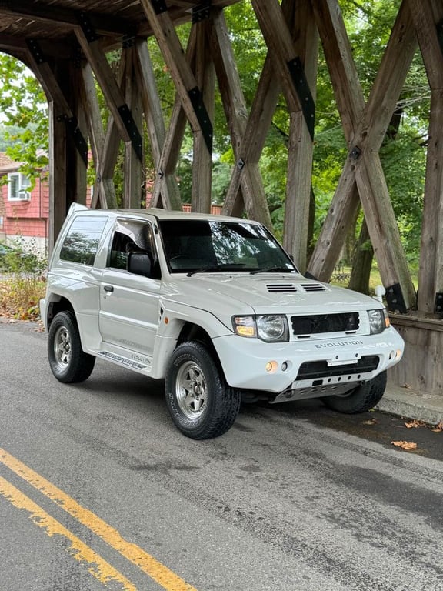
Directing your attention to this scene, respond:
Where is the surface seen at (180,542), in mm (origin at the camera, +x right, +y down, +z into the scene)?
(-249, 1499, 4082)

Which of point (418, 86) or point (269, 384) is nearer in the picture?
point (269, 384)

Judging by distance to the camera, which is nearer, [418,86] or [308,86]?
[308,86]

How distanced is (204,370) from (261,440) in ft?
3.01

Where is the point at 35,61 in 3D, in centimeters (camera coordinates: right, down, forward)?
(-391, -492, 1416)

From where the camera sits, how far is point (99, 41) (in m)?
12.8

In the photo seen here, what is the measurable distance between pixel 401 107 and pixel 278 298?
9753 mm

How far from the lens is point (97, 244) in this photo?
7.96 meters

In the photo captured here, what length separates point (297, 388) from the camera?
19.2 feet

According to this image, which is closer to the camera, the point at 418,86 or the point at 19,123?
the point at 418,86

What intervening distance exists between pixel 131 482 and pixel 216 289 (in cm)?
197

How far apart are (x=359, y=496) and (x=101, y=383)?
433cm

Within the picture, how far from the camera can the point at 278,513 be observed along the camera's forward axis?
4562mm

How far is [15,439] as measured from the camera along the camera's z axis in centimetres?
604

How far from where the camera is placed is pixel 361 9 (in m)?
15.8

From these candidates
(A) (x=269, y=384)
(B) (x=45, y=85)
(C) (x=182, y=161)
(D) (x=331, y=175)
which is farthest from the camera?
(C) (x=182, y=161)

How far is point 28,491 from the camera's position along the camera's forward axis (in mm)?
4820

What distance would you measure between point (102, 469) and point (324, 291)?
2.74 meters

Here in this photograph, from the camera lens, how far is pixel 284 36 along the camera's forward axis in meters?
9.16

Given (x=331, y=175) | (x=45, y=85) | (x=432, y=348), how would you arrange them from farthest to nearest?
(x=331, y=175)
(x=45, y=85)
(x=432, y=348)

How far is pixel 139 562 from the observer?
3820 millimetres

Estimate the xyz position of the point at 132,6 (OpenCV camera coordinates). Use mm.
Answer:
(-1580, -5135, 11977)

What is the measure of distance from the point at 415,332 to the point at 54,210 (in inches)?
377
